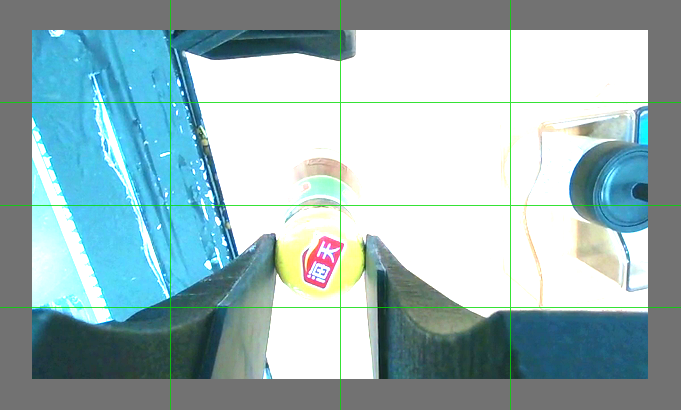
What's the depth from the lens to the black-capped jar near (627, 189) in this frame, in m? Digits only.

0.256

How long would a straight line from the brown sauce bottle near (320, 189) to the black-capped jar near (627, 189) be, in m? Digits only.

0.218

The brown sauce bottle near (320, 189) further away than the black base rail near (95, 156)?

No.

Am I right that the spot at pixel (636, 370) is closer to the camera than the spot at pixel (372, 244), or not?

Yes.

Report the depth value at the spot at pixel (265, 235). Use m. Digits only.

0.138

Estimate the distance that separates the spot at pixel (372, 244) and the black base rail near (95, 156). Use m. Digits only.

0.283

